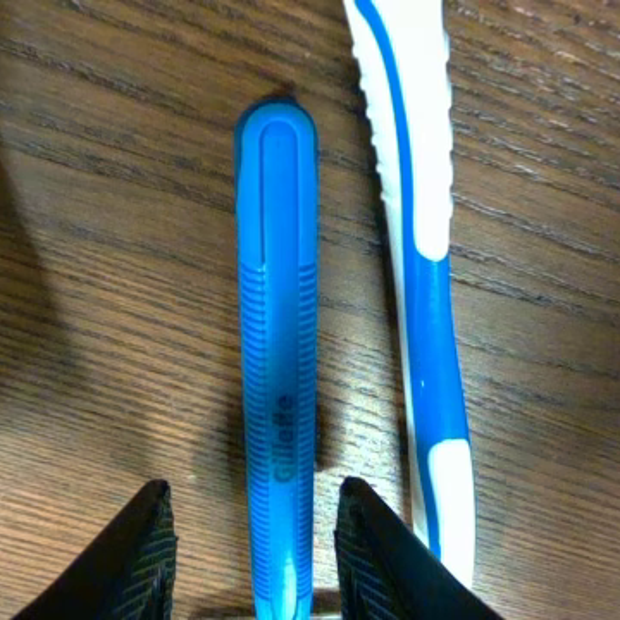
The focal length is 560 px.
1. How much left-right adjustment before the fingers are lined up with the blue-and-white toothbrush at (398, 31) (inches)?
Best guess: 0.6 in right.
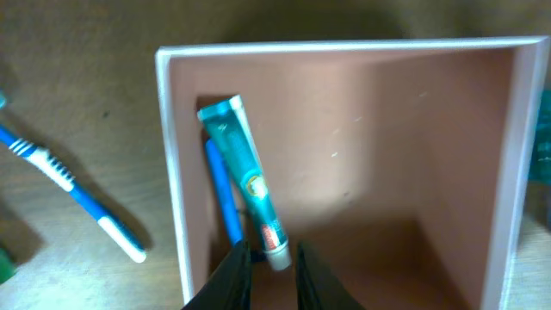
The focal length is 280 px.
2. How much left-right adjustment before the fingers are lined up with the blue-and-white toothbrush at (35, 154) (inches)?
Best guess: 7.0 in left.
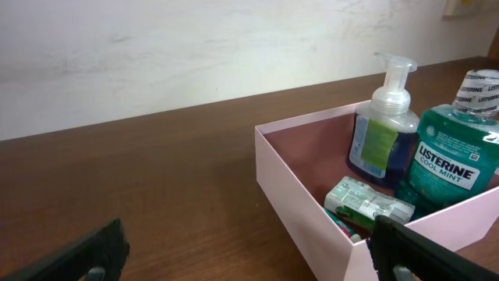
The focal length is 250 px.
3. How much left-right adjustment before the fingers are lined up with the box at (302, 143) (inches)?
Best guess: 3.0 in right.
